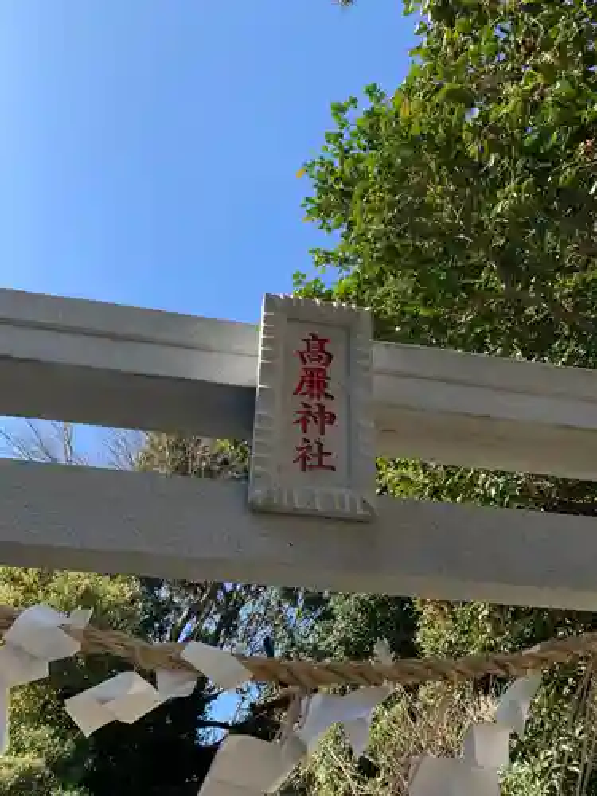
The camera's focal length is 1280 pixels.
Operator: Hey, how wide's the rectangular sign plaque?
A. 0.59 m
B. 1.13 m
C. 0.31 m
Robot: C
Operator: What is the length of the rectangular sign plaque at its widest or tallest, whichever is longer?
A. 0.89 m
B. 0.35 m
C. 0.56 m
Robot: C
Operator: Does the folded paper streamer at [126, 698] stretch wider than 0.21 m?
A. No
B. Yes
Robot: A
